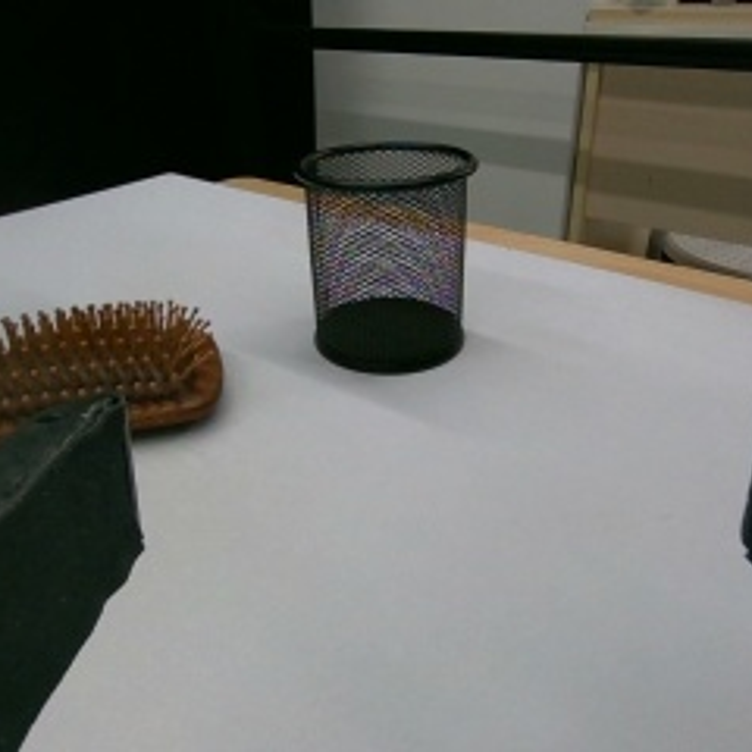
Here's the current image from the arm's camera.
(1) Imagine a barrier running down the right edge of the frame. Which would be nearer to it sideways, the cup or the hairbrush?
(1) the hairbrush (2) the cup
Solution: 2
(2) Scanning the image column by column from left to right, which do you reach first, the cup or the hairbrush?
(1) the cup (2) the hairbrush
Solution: 2
